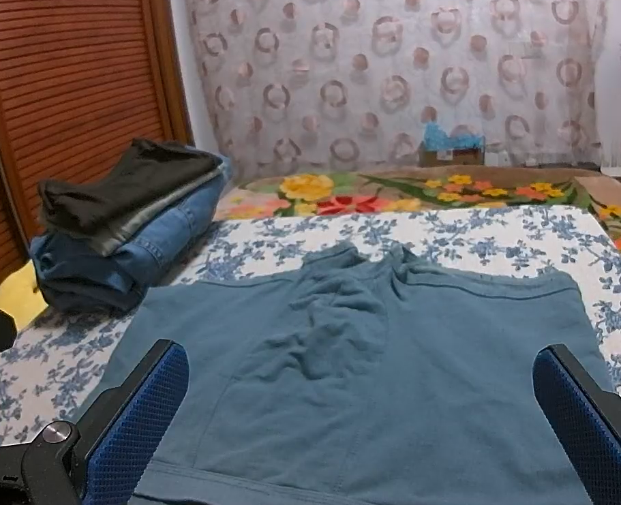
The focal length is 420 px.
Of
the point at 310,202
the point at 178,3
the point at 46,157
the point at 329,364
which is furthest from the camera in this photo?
the point at 178,3

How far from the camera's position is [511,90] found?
72.20 inches

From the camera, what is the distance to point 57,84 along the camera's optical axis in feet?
3.02

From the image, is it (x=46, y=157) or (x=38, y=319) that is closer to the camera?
(x=38, y=319)

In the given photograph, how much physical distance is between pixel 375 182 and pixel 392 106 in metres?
0.80

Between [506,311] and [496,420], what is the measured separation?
120 millimetres

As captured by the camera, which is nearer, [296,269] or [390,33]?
[296,269]

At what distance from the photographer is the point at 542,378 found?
98mm

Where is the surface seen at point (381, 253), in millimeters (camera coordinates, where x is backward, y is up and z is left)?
(-464, -1, -79)

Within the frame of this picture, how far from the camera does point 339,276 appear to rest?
407 mm

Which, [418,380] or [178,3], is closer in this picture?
[418,380]

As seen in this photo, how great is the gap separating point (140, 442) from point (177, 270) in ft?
1.46

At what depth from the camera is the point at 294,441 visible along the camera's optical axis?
25.6 cm

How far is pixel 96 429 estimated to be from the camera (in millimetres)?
75

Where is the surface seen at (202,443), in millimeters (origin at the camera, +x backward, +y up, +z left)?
(-265, -133, 77)

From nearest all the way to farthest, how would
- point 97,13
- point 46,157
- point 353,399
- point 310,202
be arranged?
point 353,399 < point 46,157 < point 97,13 < point 310,202

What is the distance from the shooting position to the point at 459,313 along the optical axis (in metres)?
0.34

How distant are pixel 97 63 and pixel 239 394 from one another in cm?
116.4

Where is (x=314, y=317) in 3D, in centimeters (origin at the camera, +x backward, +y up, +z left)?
(-33.8, -5.3, -0.3)

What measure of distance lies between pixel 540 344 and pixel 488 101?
1.97 meters

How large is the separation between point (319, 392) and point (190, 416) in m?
0.10

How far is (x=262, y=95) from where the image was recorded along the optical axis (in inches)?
88.04

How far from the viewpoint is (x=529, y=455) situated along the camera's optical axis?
201 millimetres
